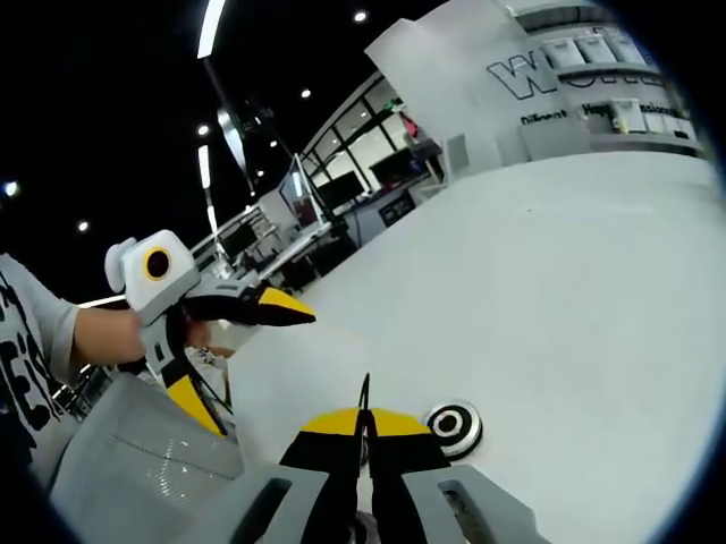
Which is the closer of the two, the spot at pixel [435, 135] or the spot at pixel [567, 349]?
Answer: The spot at pixel [567, 349]
Give me the difference in range between the spot at pixel [533, 290] and the spot at pixel [169, 281], the first being farther. No need to be exact.
Answer: 5 centimeters
Quick one: the spot at pixel [320, 172] or the spot at pixel [514, 325], which is farther out from the camera?
Answer: The spot at pixel [320, 172]
How far from the spot at pixel [435, 135] is the spot at pixel [533, 290]? No need to be exact.
Answer: 238 centimeters
How distant is the spot at pixel [343, 115] from the spot at pixel [514, 325]? No need to be exact.
Answer: 425 centimeters
How far away does the spot at pixel [343, 115] sit from the point where this was shot? No need to be exact.
Answer: 324 centimeters
Measure the straight-line distance from the spot at pixel [567, 349] to the spot at pixel [169, 281]. No need to be exact.
Answer: 33 centimeters
